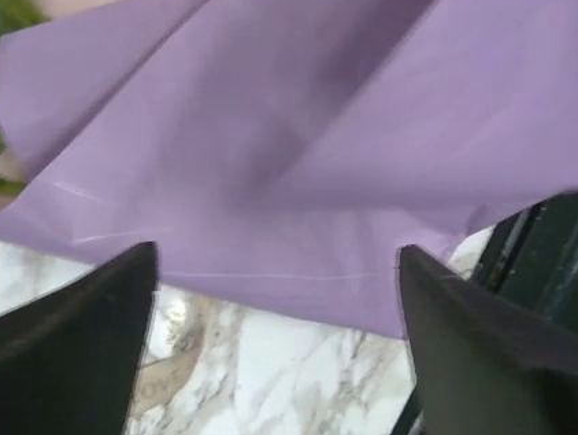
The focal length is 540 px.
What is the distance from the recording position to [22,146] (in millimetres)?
239

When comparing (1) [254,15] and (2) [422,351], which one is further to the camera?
(1) [254,15]

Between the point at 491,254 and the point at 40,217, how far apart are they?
32.5cm

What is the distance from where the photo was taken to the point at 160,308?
336mm

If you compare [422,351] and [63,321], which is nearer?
[63,321]

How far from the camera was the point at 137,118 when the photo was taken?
0.826 ft

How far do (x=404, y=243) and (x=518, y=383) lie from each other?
263mm

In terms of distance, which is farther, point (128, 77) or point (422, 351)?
point (128, 77)

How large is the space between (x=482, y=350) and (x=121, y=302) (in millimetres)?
78

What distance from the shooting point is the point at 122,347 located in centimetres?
12.4

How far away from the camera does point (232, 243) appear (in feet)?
0.931

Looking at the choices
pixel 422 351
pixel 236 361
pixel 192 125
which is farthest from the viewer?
pixel 236 361

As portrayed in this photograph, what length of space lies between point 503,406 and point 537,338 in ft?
0.043

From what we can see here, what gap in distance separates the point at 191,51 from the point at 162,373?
205 millimetres

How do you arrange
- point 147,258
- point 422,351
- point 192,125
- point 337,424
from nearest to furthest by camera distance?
point 422,351 < point 147,258 < point 192,125 < point 337,424

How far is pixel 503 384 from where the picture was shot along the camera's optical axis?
0.076m

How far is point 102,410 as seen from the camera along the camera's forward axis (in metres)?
0.112

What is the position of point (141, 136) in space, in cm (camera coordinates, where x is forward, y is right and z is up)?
(25.3, -7.0, 3.8)

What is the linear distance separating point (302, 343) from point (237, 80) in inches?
7.77

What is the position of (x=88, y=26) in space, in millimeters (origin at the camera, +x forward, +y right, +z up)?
(248, -94, 90)

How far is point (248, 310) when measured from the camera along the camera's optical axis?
1.175ft

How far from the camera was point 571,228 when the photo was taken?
442mm

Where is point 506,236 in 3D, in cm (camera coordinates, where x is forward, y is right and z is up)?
(42.1, 17.2, -1.5)
